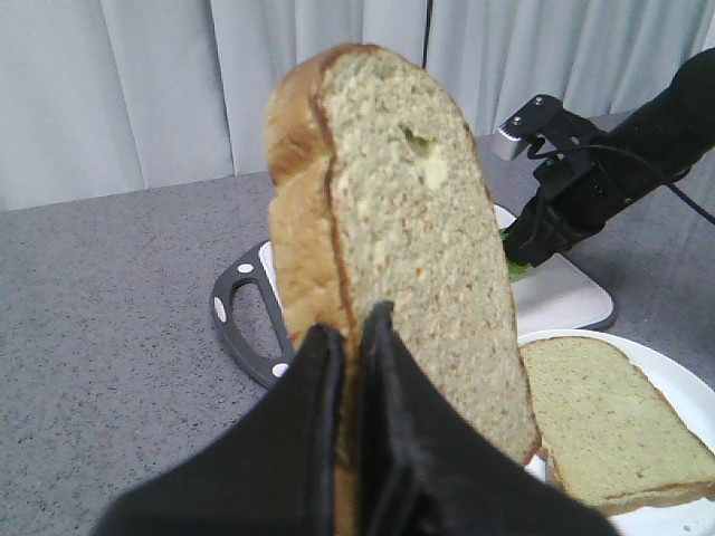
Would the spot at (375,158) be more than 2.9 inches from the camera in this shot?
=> Yep.
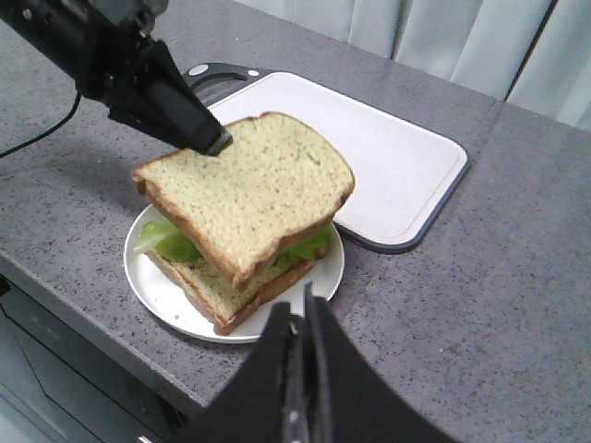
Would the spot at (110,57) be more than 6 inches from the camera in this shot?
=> Yep.
